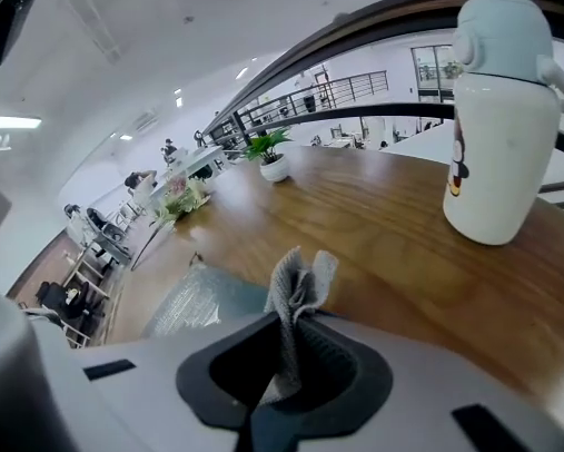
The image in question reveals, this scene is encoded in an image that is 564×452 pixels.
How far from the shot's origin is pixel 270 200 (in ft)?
0.936

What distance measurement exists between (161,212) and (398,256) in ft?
1.676

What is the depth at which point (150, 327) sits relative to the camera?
16.0 centimetres

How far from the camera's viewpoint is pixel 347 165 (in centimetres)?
27.1

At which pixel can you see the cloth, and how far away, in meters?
(300, 283), 0.107 meters

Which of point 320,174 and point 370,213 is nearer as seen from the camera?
point 370,213

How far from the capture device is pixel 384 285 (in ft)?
0.375

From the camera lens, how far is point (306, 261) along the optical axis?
164 mm

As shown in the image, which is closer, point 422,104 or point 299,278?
point 299,278

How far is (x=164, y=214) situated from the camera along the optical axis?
40.4 centimetres

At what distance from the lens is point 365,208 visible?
0.182 m

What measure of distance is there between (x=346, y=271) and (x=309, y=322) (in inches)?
2.65

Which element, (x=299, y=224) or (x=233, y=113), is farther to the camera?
(x=233, y=113)

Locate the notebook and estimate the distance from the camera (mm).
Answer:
[200, 298], 164 mm

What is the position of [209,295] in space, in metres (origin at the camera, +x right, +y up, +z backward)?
(-0.077, -0.073, -0.162)

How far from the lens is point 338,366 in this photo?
6.2cm

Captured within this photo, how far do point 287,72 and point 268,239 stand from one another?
1.947ft

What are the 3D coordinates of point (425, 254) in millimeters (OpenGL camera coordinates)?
(121, -24, -114)

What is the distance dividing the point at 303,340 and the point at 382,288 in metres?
0.073
